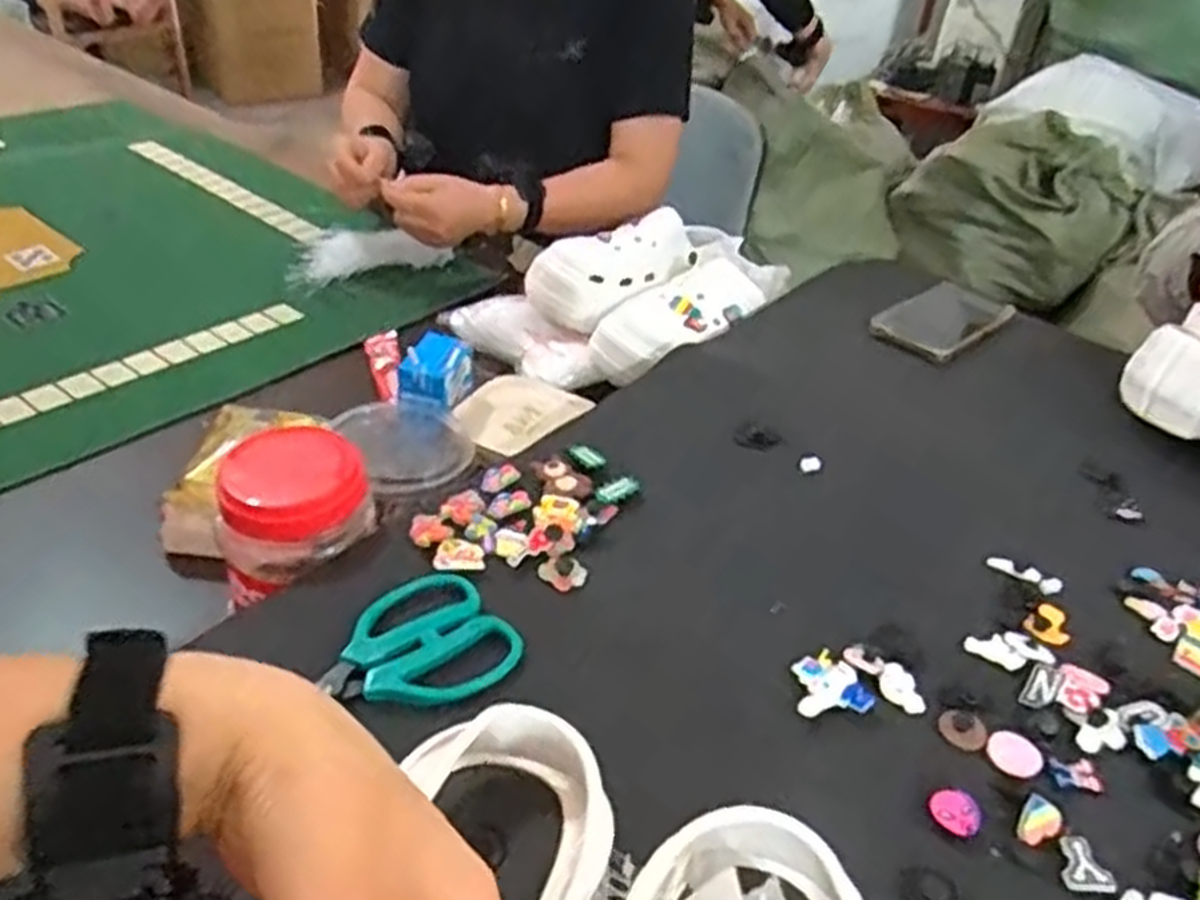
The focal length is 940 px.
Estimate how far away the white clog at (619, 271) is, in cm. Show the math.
Edges: (537, 310), (679, 214)
Physical size: about 18.1 cm
Size in the image = sqrt((679 - 537)^2 + (310 - 214)^2) = 171 px
Depth = focal length * physical size / size in the image = 940 * 18.1 / 171 = 99.5 cm
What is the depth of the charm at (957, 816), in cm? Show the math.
Edges: (928, 813), (981, 813)
Physical size: about 2.5 cm
Size in the image = 981 - 928 = 53 px
Depth = focal length * physical size / size in the image = 940 * 2.5 / 53 = 44.3 cm
